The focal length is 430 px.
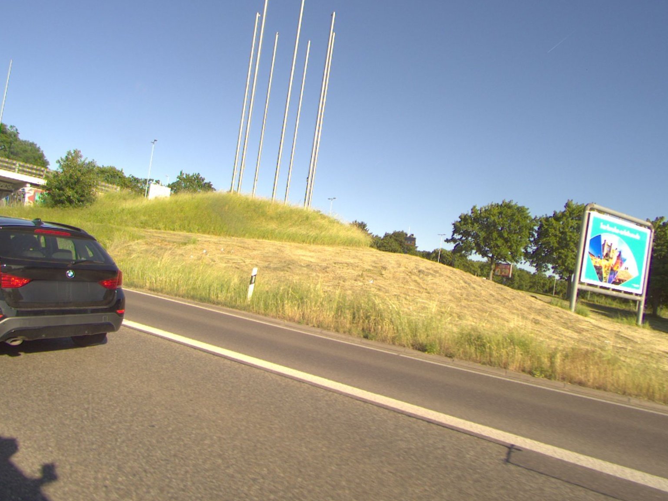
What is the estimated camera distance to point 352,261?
79.4 ft

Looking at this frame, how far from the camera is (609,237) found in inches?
1292

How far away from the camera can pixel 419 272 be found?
2561 cm

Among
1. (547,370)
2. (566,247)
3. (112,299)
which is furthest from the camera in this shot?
(566,247)

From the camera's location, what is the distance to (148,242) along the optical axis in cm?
2271

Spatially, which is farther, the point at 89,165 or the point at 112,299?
the point at 89,165

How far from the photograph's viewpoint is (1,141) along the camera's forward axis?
208 feet

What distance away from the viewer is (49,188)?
37583mm

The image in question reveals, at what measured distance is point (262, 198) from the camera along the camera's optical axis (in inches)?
1475

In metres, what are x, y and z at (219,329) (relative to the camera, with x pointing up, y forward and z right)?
(-1.48, 8.23, -2.21)

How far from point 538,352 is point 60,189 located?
137ft

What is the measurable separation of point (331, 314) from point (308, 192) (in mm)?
31376

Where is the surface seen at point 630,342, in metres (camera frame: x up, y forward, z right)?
(-3.87, 19.06, 12.95)

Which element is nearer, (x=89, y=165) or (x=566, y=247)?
(x=89, y=165)

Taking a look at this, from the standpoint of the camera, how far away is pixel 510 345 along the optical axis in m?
8.84

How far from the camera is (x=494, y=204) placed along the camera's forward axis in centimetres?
7066

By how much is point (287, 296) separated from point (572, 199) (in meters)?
68.4

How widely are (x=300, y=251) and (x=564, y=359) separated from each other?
1686 centimetres

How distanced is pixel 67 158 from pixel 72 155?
0.62 m

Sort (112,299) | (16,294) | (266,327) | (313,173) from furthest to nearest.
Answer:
(313,173) > (266,327) > (112,299) > (16,294)

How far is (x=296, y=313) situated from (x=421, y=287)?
1142cm

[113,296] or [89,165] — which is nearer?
[113,296]

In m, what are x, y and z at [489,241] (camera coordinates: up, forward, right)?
(1.25, 68.10, 24.30)
